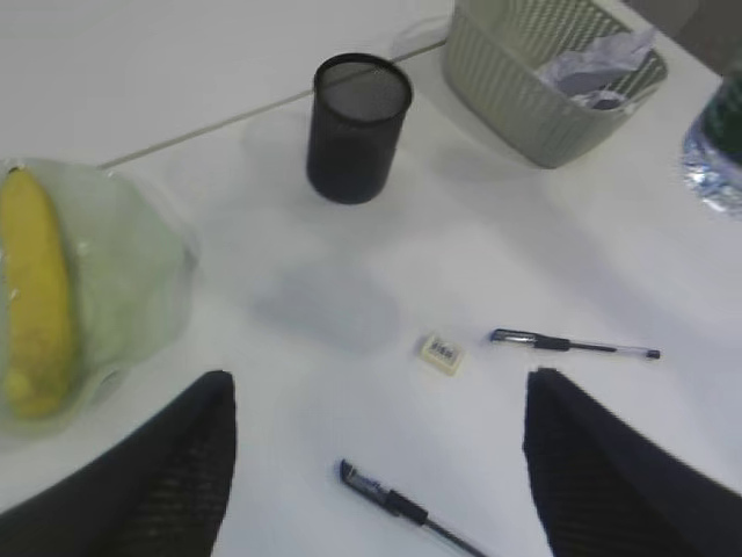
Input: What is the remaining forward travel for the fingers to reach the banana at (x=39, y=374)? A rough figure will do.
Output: 19 cm
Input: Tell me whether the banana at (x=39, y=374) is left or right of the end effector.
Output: left
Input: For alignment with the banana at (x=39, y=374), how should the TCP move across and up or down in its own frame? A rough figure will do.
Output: left: 20 cm and down: 11 cm
